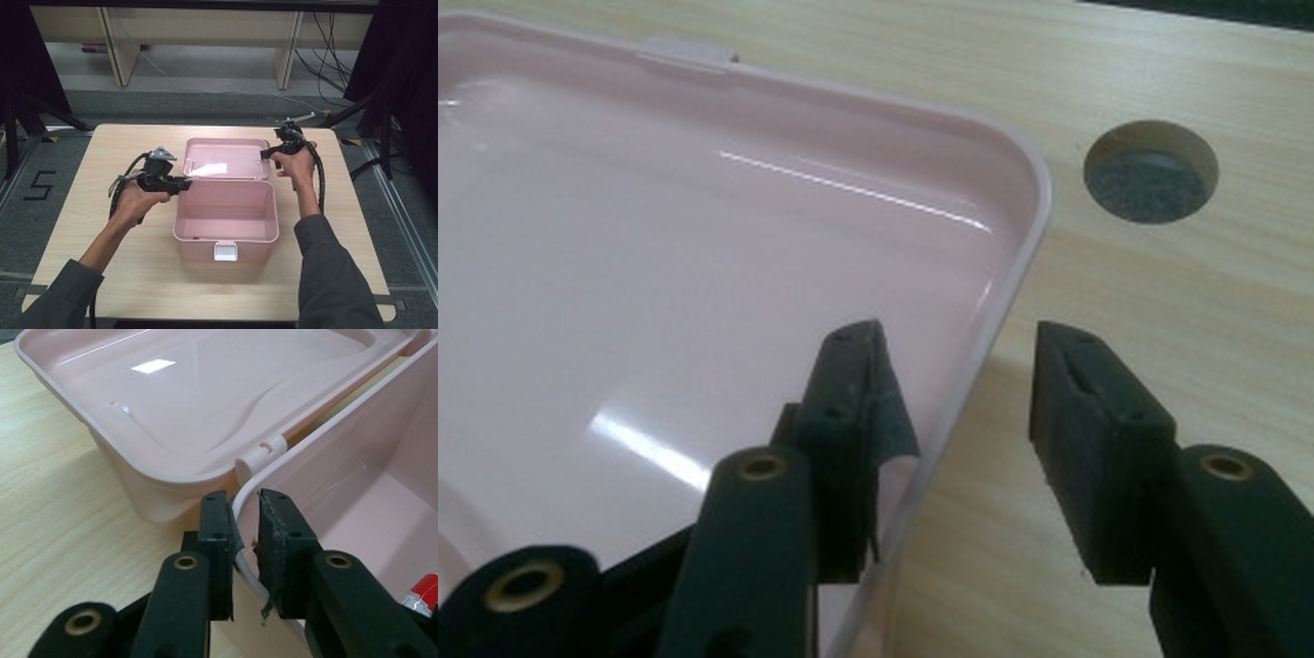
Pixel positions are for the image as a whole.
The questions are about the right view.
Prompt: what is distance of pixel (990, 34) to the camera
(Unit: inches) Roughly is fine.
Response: approximately 11 inches

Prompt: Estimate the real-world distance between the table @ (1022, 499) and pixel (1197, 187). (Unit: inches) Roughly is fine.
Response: approximately 5 inches

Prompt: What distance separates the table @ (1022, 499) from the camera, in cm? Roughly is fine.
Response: approximately 19 centimetres

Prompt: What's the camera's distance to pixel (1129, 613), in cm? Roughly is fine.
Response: approximately 17 centimetres

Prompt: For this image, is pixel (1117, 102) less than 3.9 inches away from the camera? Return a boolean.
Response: false

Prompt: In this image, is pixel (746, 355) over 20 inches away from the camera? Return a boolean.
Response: false

